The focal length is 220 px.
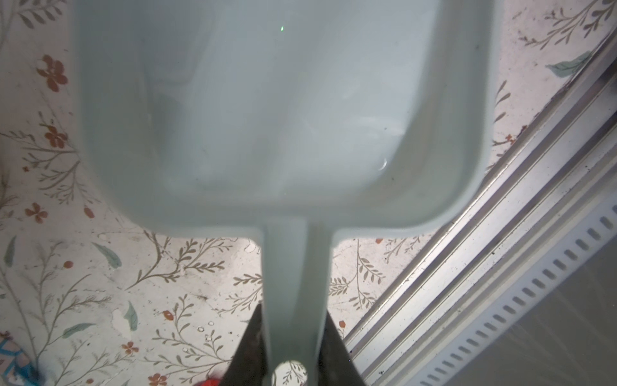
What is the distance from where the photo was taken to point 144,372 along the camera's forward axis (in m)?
0.212

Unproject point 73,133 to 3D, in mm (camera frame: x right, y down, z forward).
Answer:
(-140, -35, 139)

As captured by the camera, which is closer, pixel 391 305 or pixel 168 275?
pixel 168 275

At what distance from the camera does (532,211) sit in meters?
0.173

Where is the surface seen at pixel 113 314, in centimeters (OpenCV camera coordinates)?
(-15.3, 10.0, 18.7)

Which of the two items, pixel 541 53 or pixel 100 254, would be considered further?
pixel 100 254

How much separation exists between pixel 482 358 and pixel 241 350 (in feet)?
0.942

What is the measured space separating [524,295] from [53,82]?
395mm

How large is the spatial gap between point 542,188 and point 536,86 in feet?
0.244

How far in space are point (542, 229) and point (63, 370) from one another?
17.53 inches

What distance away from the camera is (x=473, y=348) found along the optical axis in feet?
0.716

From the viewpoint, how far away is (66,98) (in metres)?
0.132

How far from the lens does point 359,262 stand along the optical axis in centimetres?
18.1

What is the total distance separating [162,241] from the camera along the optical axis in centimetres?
16.6

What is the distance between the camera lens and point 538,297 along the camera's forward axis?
0.654ft

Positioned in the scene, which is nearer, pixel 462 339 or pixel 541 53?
pixel 541 53

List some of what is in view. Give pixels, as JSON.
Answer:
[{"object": "pale blue dustpan", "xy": [284, 117]}]

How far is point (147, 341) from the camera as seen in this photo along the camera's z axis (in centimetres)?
19.9
